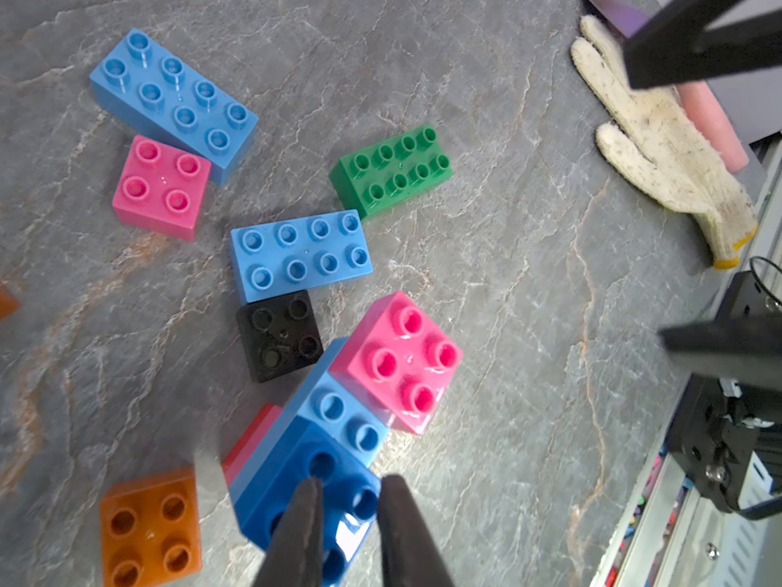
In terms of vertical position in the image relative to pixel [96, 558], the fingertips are further up.
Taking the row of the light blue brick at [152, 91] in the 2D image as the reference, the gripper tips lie below it.
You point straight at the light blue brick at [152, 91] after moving 0.08m to the left and 0.08m up.
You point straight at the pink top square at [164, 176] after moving 0.08m to the left and 0.05m up.
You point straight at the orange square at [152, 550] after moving 0.07m to the left and 0.05m down.
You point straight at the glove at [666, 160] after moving 0.28m to the right and 0.03m up.
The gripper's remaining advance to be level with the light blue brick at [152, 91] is 0.12m.
